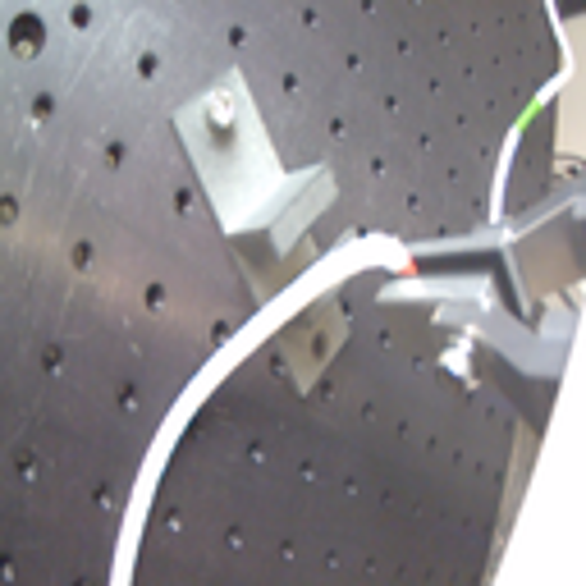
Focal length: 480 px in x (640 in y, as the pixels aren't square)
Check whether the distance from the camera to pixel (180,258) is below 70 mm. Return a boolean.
False
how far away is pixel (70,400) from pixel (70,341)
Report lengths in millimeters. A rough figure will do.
13 mm.
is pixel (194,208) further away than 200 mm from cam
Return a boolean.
False
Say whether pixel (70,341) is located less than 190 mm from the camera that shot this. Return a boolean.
True
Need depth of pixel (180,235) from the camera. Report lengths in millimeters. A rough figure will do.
147 mm.
